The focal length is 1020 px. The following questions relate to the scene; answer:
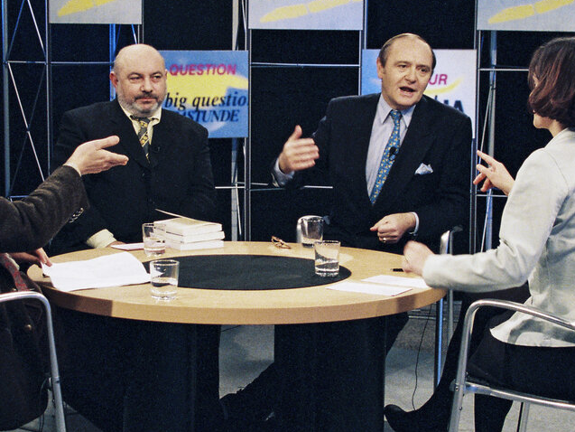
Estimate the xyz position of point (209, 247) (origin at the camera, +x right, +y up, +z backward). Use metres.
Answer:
(-0.29, -0.11, -3.75)

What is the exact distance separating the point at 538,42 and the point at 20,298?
443 centimetres

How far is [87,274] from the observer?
309cm

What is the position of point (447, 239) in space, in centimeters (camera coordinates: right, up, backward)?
(54, -8, -349)

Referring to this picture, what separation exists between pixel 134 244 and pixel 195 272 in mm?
635

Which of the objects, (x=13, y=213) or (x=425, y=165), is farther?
(x=425, y=165)

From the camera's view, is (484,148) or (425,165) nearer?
(425,165)

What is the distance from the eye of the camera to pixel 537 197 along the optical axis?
2.68m

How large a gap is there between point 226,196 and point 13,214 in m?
4.04

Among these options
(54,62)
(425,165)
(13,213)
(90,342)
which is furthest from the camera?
(54,62)

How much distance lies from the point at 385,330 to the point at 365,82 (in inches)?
114

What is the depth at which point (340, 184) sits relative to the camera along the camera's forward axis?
4188 mm

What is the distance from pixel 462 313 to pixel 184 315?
123 centimetres

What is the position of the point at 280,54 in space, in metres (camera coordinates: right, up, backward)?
(-0.05, 1.02, -6.45)

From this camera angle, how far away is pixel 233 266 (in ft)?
11.1

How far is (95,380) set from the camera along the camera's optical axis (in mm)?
3254

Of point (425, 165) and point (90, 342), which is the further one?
point (425, 165)

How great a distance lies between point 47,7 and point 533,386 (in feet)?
11.9

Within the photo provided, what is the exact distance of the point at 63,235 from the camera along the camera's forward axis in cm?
411

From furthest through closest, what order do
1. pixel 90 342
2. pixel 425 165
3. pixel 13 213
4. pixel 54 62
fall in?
pixel 54 62 → pixel 425 165 → pixel 90 342 → pixel 13 213

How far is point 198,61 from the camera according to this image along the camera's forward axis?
587cm

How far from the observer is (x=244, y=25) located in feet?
20.6

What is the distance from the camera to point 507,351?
2.82 metres
